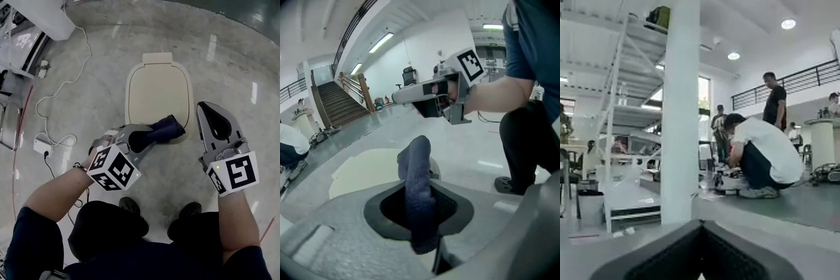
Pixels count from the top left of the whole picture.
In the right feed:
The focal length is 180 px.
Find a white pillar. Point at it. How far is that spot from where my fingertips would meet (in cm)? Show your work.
Where the fingertips would meet: pixel (696, 219), depth ≈ 10.7 cm
White pillar: pixel (679, 109), depth ≈ 147.3 cm
Forward = object depth - fingertip depth = 147.3 - 10.7 = 136.6 cm
Right of the fingertips ≈ -22.6 cm
Down from the fingertips ≈ -26.7 cm
Distance = √(forward² + right² + down²) = √(136.6² + (-22.6)² + (-26.7)²) = 141.0 cm
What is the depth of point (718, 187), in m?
1.51
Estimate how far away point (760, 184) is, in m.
1.25
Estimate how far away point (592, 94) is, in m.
5.42
